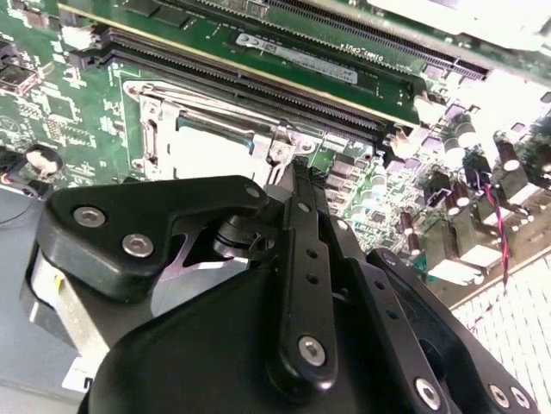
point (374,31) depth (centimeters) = 12.4
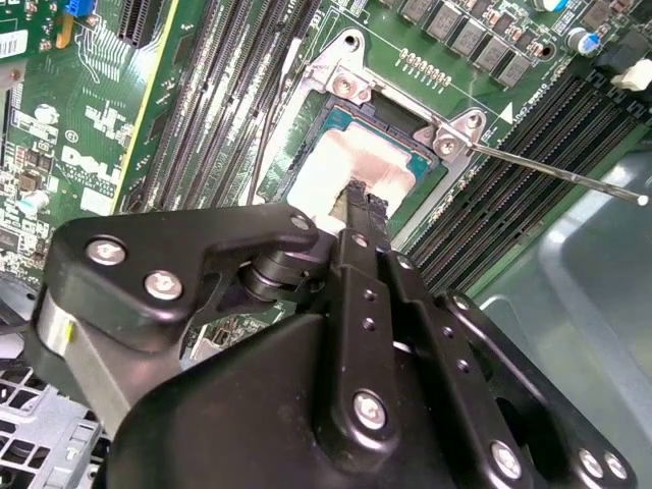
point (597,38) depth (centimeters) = 13.2
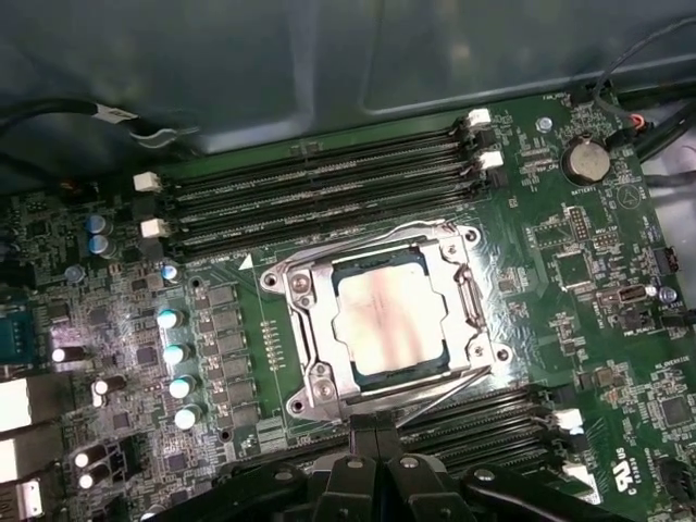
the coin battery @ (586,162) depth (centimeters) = 20.5
